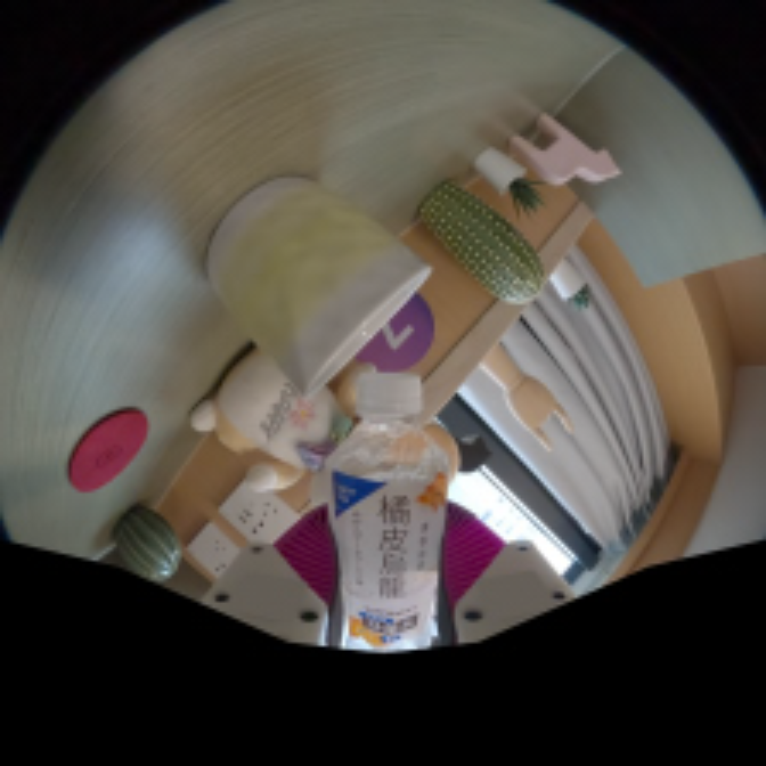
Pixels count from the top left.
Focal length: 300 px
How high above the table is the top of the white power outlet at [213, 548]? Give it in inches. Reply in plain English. It reaches 5.4 in.
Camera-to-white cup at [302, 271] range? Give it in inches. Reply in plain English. It's roughly 4.1 in from the lens.
